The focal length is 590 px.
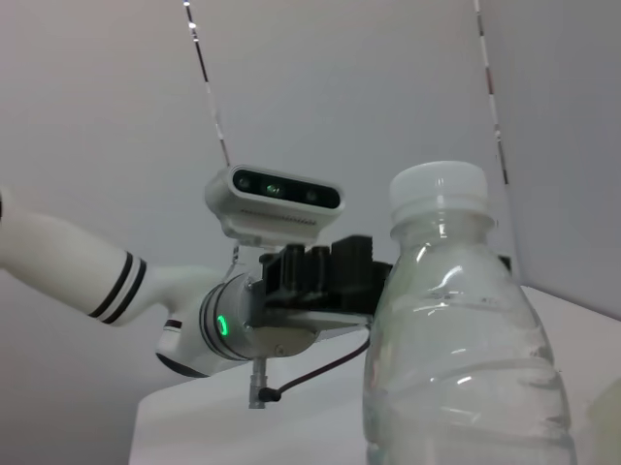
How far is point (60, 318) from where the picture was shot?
0.816 m

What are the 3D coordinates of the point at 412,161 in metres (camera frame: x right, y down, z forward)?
(0.145, -0.110, 0.893)

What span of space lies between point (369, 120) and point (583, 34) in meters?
0.306

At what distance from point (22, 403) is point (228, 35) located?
58.6cm

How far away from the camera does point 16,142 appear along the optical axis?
782 mm

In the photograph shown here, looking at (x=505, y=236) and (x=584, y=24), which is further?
(x=505, y=236)

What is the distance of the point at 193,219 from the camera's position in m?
0.848

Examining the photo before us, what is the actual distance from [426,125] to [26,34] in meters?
0.561

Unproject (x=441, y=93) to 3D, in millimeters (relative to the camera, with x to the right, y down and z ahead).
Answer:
(186, -210, 882)

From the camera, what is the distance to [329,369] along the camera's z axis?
2.522 ft

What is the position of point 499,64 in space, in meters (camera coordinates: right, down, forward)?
(0.261, -0.244, 0.851)

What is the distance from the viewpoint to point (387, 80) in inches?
34.06

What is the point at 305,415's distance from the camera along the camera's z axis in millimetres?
668

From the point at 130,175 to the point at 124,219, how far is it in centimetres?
6.2

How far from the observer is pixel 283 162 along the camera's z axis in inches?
33.81

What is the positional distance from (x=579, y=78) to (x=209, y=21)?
481 mm

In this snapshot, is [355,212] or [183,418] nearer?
[183,418]

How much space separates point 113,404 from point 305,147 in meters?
0.462

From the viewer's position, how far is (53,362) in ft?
2.705

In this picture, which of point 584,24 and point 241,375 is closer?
point 584,24

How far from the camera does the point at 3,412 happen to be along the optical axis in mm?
823
